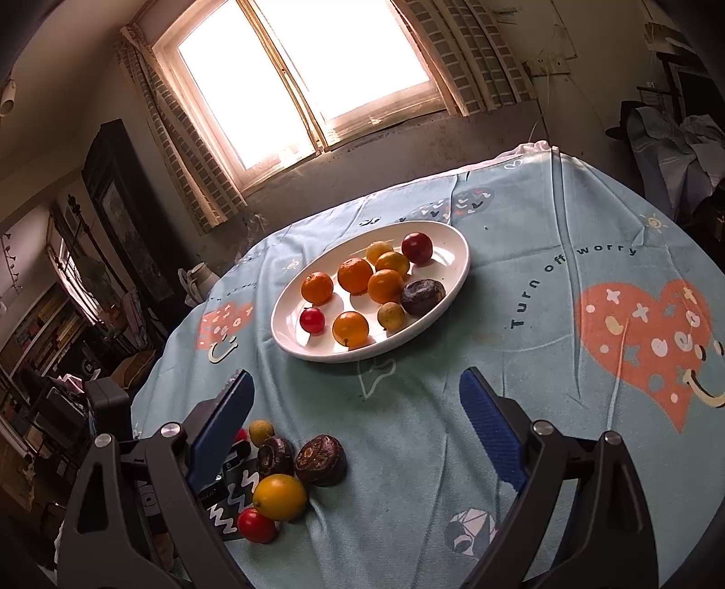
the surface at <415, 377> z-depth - 22.2 centimeters
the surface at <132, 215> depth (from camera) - 120.9 centimeters
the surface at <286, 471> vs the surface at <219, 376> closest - the surface at <286, 471>
